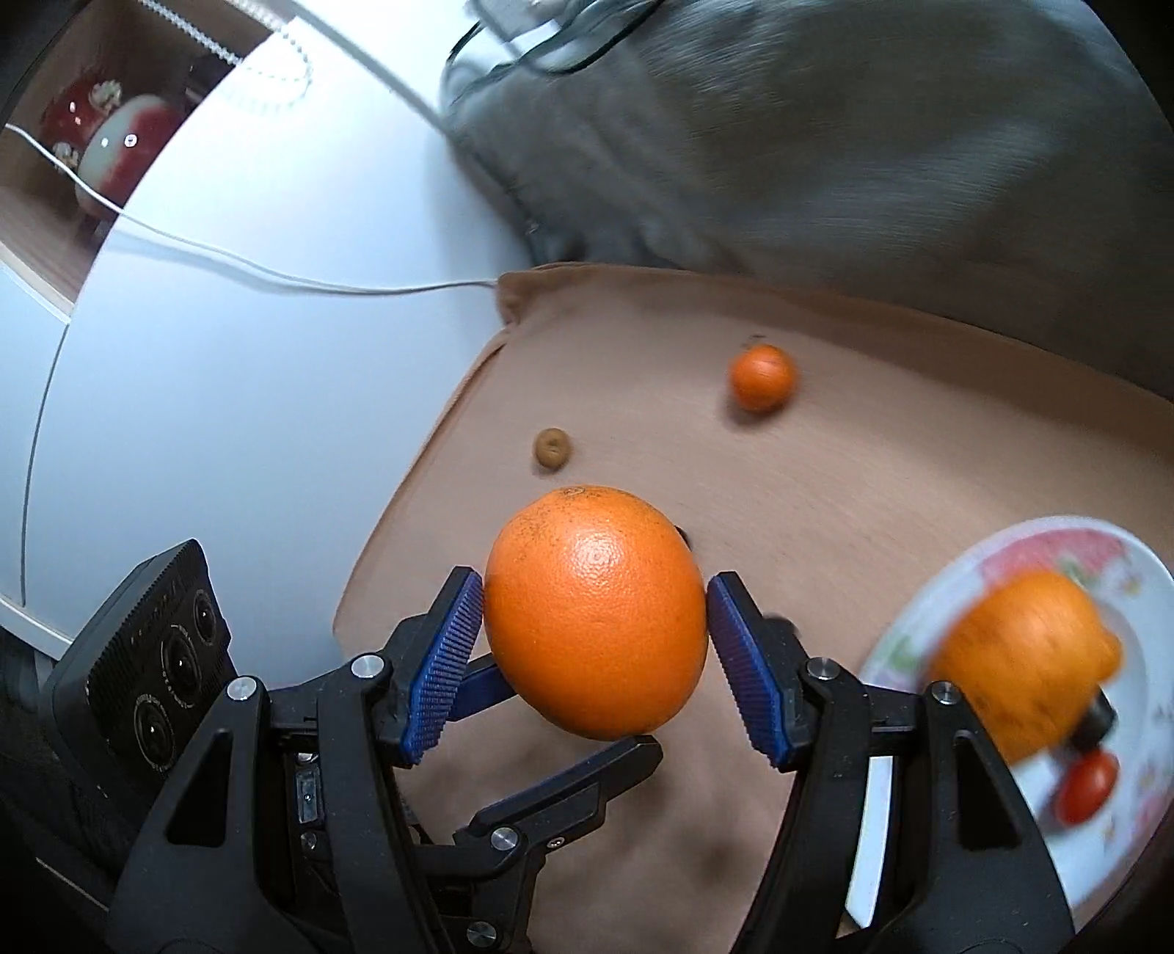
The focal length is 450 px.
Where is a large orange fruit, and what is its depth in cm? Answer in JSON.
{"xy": [593, 584], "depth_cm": 10.1}
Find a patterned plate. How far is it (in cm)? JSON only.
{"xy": [963, 581], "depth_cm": 12.3}
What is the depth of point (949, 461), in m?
0.163
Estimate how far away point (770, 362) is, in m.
0.212
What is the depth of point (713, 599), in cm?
10.7
